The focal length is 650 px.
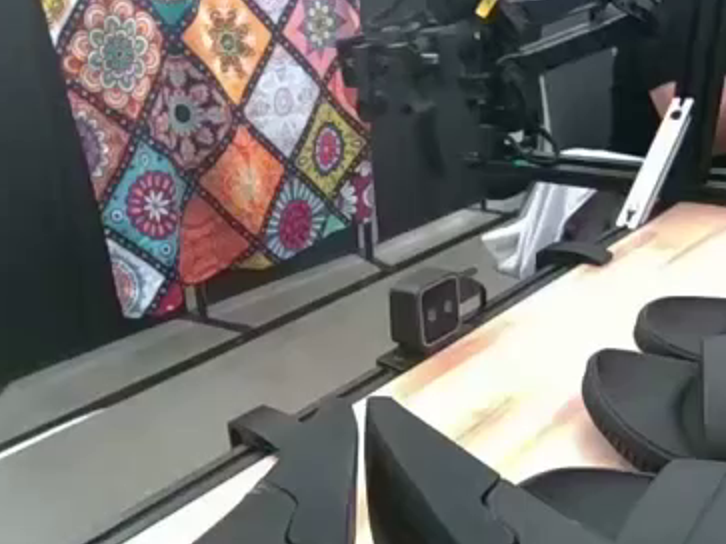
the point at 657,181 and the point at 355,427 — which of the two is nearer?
the point at 355,427

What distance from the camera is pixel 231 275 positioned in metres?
2.323

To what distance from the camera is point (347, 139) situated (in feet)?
8.313

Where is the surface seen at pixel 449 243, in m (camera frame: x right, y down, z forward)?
(0.361, -0.121, 2.862)

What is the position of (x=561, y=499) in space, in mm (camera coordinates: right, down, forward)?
(82, 95, 275)

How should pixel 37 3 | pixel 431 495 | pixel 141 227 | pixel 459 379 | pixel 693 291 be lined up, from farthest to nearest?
pixel 141 227 > pixel 37 3 > pixel 693 291 > pixel 459 379 > pixel 431 495

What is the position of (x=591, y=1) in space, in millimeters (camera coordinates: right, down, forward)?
(241, -289, 737)

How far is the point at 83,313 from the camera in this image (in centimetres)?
193.8

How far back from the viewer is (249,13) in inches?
82.74

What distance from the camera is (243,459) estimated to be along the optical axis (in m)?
0.348

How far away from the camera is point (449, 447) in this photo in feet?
0.274

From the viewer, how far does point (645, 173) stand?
68.4 centimetres

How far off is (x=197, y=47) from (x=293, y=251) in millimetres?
829

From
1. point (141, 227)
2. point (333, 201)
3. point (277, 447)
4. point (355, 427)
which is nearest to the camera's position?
point (355, 427)

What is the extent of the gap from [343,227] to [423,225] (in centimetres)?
51.0

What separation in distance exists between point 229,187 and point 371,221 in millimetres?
691

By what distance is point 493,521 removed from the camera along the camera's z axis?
0.211ft

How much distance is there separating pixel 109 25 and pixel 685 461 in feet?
6.313

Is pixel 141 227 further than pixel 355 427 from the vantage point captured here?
Yes

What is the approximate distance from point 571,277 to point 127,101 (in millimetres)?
1679

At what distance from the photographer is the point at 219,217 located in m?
2.238

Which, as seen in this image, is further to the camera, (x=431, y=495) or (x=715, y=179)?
(x=715, y=179)

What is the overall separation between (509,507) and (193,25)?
7.019ft
